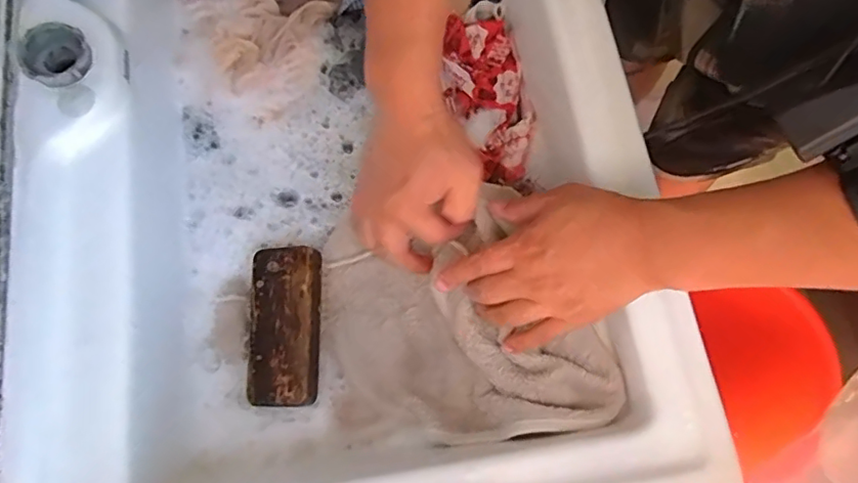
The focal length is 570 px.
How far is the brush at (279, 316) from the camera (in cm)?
50.7
